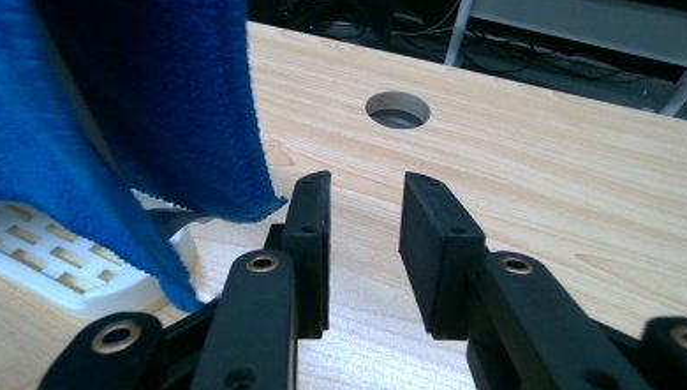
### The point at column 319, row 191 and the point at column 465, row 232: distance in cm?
Approx. 3.5 centimetres

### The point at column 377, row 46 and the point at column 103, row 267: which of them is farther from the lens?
The point at column 377, row 46

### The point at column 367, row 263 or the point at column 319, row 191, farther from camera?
The point at column 367, row 263

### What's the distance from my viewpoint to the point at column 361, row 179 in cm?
Approx. 24.1 centimetres

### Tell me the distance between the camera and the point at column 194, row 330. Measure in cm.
Approx. 6.3 centimetres

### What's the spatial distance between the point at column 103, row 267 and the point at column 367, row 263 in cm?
Approx. 12.6 centimetres

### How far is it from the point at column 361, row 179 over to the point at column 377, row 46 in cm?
Approx. 162.7 centimetres

